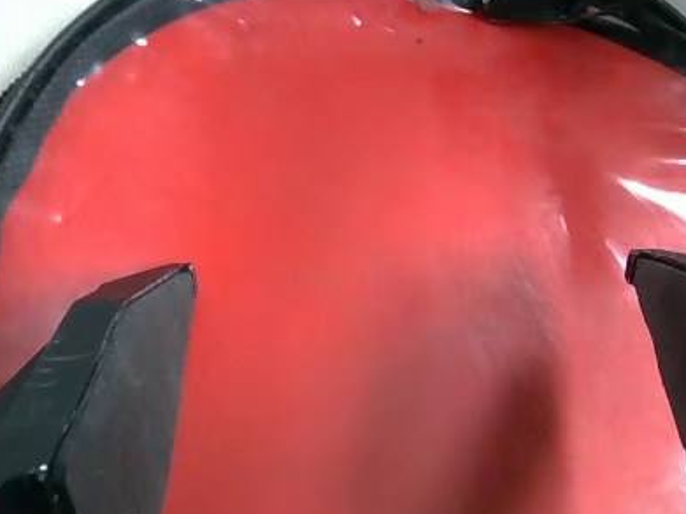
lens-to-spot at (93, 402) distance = 7 centimetres
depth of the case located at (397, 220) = 12 centimetres
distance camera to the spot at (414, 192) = 13 centimetres
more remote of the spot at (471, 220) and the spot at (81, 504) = the spot at (471, 220)
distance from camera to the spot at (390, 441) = 11 centimetres
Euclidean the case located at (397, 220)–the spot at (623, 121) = 6 centimetres
